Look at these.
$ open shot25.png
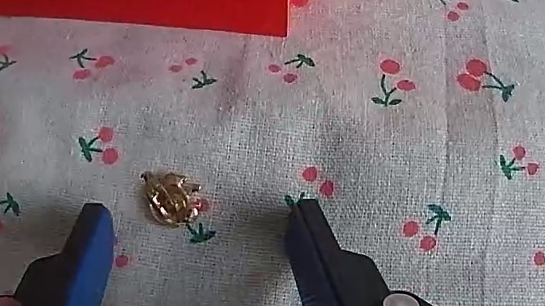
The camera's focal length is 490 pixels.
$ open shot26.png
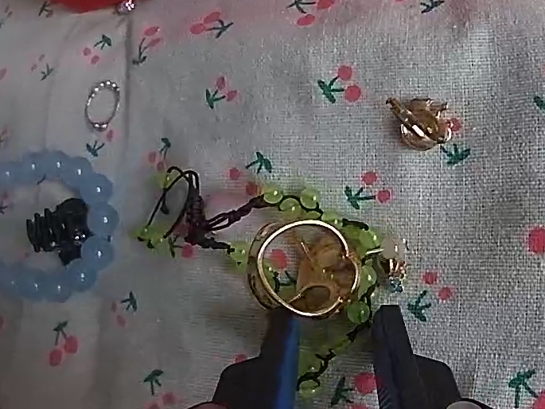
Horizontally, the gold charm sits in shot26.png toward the right.
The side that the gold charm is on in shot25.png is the left.
